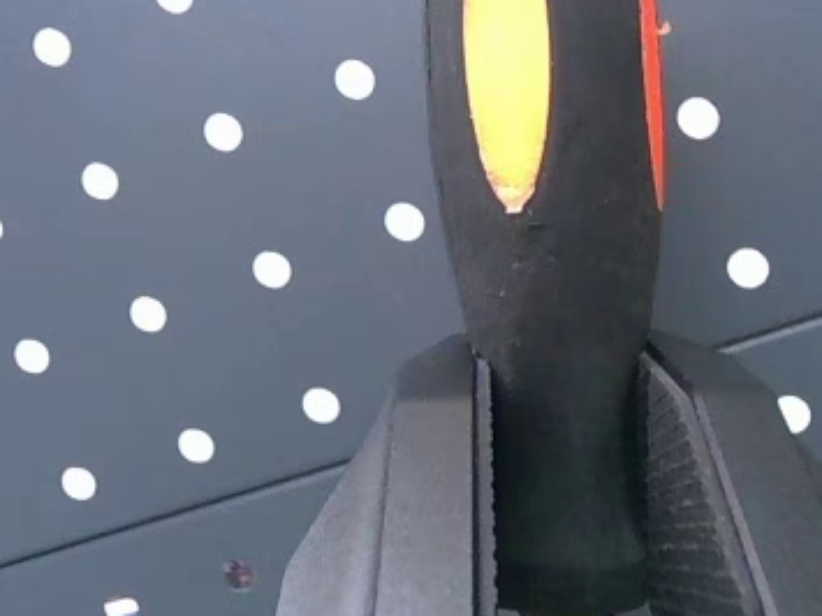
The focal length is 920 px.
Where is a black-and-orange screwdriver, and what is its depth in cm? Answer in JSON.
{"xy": [542, 19], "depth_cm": 8.4}
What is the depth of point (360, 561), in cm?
6.5
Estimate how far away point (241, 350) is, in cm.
15.7
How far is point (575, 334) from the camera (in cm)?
8.6
